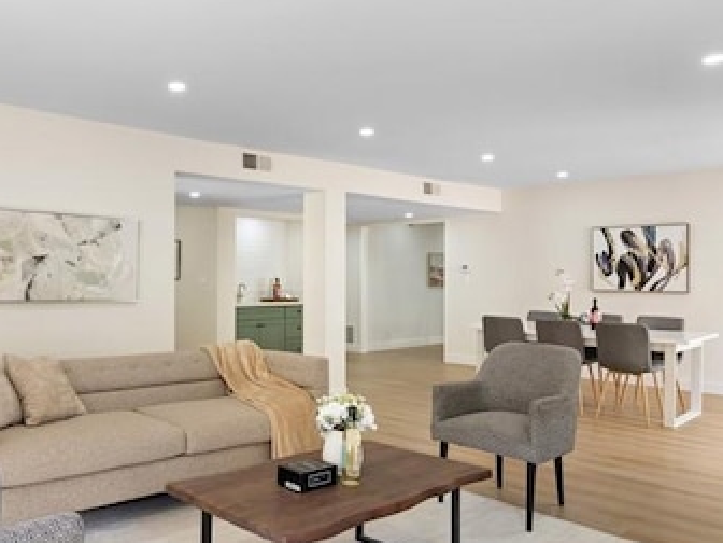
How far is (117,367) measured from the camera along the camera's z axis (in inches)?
149

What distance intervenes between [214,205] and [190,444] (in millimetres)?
5458

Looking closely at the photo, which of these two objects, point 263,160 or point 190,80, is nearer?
point 190,80

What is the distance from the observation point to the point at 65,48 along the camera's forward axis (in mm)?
3150

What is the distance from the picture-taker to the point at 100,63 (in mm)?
3381

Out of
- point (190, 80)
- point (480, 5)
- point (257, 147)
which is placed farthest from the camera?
point (257, 147)

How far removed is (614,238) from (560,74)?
15.4ft

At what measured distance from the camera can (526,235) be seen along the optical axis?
9.05 metres

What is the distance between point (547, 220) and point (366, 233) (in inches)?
122

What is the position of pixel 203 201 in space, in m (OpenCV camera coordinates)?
(-2.03, -0.89, 8.03)

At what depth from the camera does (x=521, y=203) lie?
9.11 m

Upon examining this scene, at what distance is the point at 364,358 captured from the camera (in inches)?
389

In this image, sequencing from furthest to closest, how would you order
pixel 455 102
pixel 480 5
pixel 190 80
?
pixel 455 102 > pixel 190 80 > pixel 480 5

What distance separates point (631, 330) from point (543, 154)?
1793 millimetres

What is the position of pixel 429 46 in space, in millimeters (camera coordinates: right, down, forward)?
(319, -1144, 3444)

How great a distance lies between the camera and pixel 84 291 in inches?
176

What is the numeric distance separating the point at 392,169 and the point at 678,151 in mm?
2619

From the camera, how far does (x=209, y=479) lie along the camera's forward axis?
2.56 metres

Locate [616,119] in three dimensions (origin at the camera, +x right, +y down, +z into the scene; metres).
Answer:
(1.83, -1.11, 5.21)

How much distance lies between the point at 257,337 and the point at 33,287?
506cm

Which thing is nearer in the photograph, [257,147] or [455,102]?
[455,102]

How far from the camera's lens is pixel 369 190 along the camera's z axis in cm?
707
